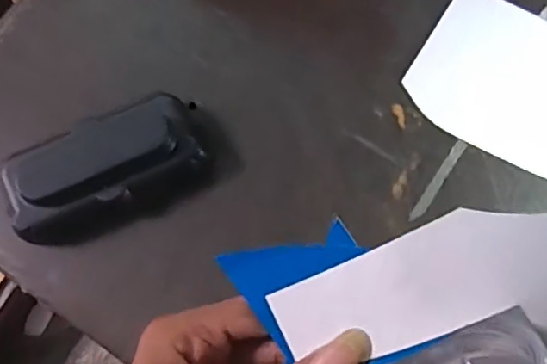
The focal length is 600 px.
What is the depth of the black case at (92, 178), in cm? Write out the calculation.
Edge pixels: (9, 214), (194, 122)
Physical size ≈ 11.2 cm
Size in pixels = √((194 - 9)² + (214 - 122)²) = 207 px
Depth = focal length · physical size / size in pixels = 600 · 11.2 / 207 = 32.5 cm
